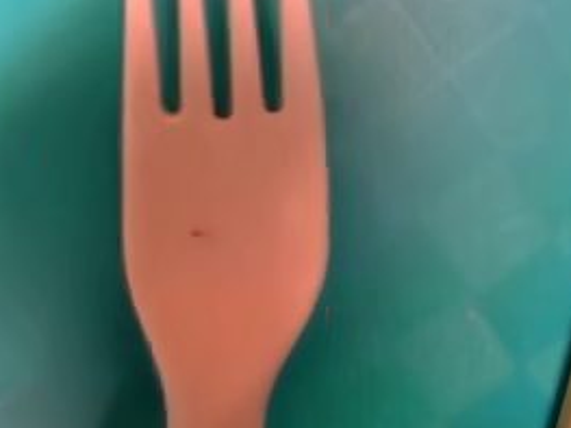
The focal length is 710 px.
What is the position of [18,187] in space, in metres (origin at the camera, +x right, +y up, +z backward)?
(-0.036, 0.004, -0.092)

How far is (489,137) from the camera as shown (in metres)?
0.096

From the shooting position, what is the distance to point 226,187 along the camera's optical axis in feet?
0.291

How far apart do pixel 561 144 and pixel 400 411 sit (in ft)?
0.134

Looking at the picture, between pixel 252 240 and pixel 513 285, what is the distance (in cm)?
3.6

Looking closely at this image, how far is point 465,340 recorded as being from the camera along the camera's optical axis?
9.9cm

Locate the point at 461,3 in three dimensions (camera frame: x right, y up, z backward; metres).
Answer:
(0.021, 0.026, -0.094)

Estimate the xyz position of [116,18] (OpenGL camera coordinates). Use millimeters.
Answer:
(-22, 25, -91)

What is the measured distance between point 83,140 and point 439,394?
0.195 feet

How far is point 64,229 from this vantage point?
0.093 m

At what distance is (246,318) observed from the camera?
0.089m

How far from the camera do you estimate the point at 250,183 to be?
0.292 ft

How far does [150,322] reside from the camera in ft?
0.286

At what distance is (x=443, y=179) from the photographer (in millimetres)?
96

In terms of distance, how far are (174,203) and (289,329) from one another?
0.022 metres

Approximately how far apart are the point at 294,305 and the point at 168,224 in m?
0.019

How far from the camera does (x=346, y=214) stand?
96 millimetres
